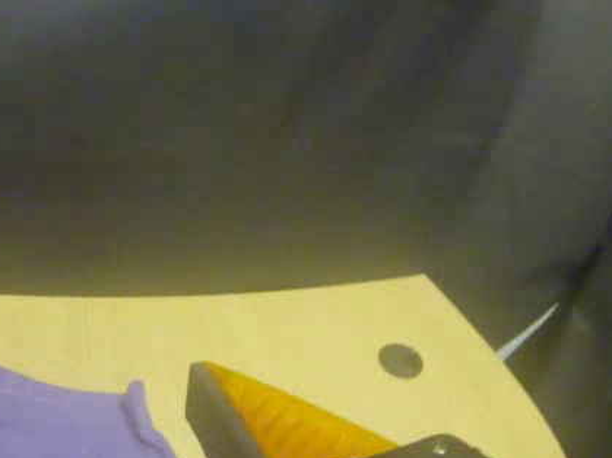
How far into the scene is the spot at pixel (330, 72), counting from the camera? approximately 36.5 centimetres
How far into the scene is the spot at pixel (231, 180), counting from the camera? approximately 38.5 centimetres
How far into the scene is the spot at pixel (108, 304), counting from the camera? approximately 40.6 centimetres
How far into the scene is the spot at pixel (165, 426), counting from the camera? approximately 31.1 centimetres
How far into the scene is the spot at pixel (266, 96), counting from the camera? approximately 35.1 centimetres
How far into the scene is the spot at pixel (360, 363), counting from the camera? approximately 43.6 centimetres
